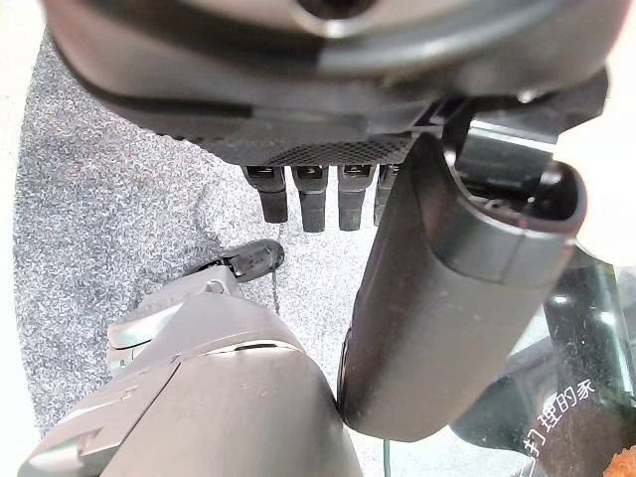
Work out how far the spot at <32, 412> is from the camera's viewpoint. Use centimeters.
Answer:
49.2 cm, roughly.
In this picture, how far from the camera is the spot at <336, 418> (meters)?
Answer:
The camera is 0.109 m from the spot at <336, 418>.
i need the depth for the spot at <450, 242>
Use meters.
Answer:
0.053 m.
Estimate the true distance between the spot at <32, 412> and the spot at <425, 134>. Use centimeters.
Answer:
Somewhere around 73.8 cm.
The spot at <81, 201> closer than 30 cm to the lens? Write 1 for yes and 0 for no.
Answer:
0
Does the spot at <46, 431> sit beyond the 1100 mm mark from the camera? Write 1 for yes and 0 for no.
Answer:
0
